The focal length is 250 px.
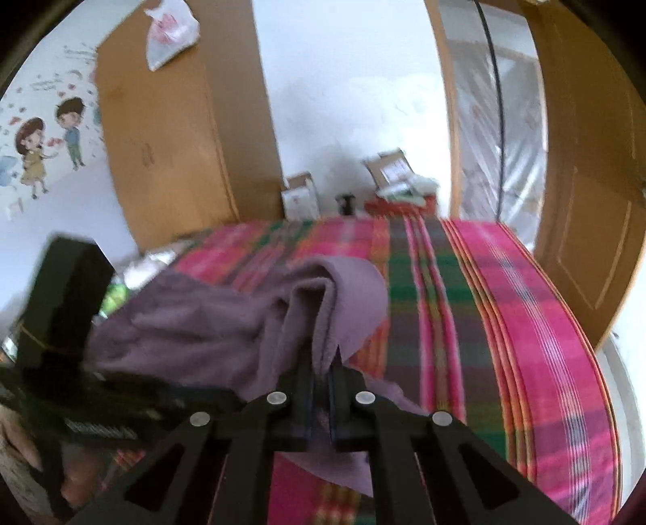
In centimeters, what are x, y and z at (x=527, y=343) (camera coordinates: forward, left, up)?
(19.2, -22.4, -6.5)

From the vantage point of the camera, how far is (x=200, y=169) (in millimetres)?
837

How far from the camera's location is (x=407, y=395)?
0.188 meters

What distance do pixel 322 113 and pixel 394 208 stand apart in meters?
0.654

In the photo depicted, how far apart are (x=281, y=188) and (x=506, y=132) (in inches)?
59.93

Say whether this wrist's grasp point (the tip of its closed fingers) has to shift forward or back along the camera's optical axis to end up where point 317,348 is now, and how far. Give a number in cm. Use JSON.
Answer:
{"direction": "back", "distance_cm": 2.4}

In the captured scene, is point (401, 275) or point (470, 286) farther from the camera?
point (401, 275)

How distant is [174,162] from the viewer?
831mm

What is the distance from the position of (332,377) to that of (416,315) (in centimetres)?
20.2

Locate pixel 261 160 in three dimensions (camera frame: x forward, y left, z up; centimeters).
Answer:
(109.3, 29.3, 60.3)

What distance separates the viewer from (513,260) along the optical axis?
1.036ft

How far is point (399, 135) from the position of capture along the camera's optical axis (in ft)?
3.513

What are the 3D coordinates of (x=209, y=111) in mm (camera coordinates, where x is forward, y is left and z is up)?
(689, 413, 638)

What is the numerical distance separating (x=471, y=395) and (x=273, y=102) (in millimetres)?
1504

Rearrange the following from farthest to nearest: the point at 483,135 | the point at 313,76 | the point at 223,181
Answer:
the point at 483,135, the point at 313,76, the point at 223,181

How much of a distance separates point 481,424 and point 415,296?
0.577 feet

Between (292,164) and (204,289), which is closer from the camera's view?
(204,289)

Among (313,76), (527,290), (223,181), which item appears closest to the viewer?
(527,290)

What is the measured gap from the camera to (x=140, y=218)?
1054mm

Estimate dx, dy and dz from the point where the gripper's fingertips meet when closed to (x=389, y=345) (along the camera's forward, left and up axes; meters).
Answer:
(0.108, -0.068, -0.026)

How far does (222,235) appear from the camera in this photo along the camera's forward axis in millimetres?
585

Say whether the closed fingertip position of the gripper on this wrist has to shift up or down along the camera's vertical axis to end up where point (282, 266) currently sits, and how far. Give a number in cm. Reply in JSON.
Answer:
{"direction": "up", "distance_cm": 6.4}

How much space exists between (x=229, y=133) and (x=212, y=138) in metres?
0.101

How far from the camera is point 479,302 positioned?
0.852ft

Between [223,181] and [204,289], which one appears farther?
[223,181]

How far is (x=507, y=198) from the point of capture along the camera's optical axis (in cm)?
129.6

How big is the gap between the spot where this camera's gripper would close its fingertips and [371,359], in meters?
0.116
